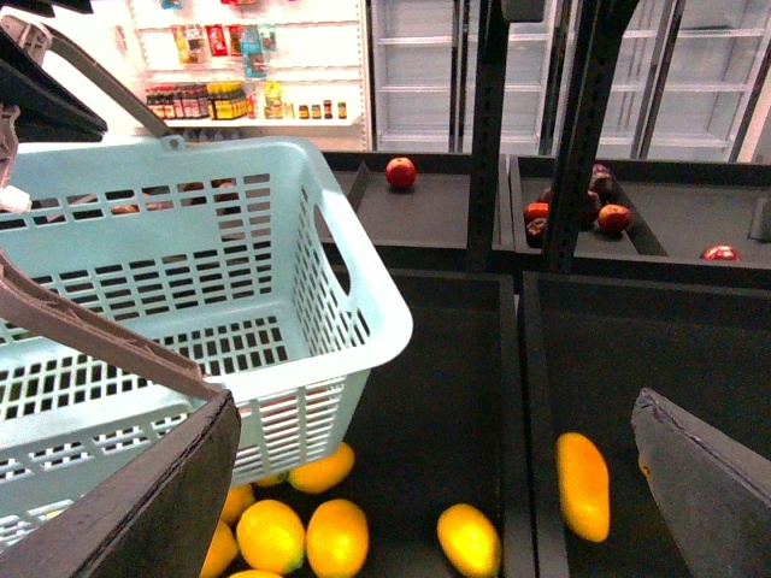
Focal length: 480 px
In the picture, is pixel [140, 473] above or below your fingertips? below
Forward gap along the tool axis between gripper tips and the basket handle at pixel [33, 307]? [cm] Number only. 8.9
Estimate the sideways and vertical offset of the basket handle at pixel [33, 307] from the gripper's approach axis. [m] 0.153 to the left, 0.032 down
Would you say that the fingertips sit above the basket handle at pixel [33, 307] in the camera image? no
